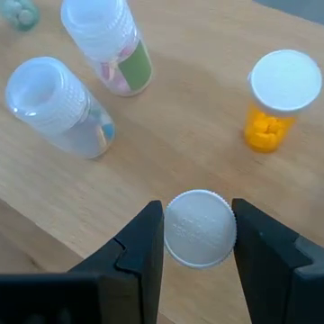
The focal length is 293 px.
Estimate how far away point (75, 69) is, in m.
0.199
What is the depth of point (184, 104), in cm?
17.9
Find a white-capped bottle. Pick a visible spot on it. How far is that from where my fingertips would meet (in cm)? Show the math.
Where the fingertips would meet: pixel (199, 212), depth ≈ 10.9 cm
White-capped bottle: pixel (199, 228), depth ≈ 9.4 cm
Ahead = object depth − fingertip depth = 9.4 − 10.9 = -1.5 cm
Right of the fingertips ≈ -0.2 cm
Down from the fingertips ≈ 0.3 cm
Total distance = √(ahead² + right² + down²) = √((-1.5)² + (-0.2)² + 0.3²) = 1.5 cm
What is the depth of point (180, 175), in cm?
16.9
